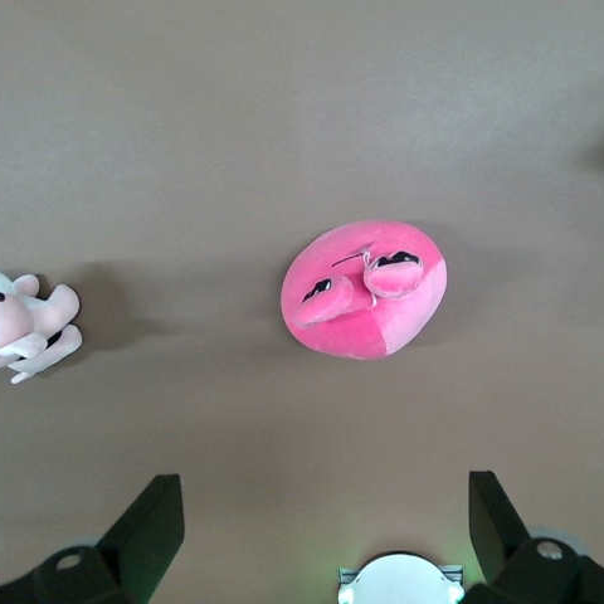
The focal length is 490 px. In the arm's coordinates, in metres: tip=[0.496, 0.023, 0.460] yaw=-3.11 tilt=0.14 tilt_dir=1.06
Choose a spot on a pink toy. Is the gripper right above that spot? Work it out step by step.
Pink toy: at (363, 290)
Where the gripper would land: (366, 293)
Offset right in the image ≈ -0.004 m
Offset up in the image ≈ 0.003 m
Image right, in the arm's axes = (cos(yaw), sin(yaw)) = (cos(-3.11), sin(-3.11)) = (-1.000, -0.032)
Image up, in the arm's axes = (-sin(yaw), cos(yaw)) = (0.032, -1.000)
Move = offset right * image right + offset up * image up = -0.004 * (-1.000, -0.032) + 0.003 * (0.032, -1.000) = (0.004, -0.003) m
New position = tip + move = (0.496, 0.023) + (0.004, -0.003) = (0.500, 0.020) m
Length of the move = sqrt(0.004^2 + (-0.003)^2) = 0.005 m
Lined up (within 0.02 m)? 0.005 < 0.02, so yes
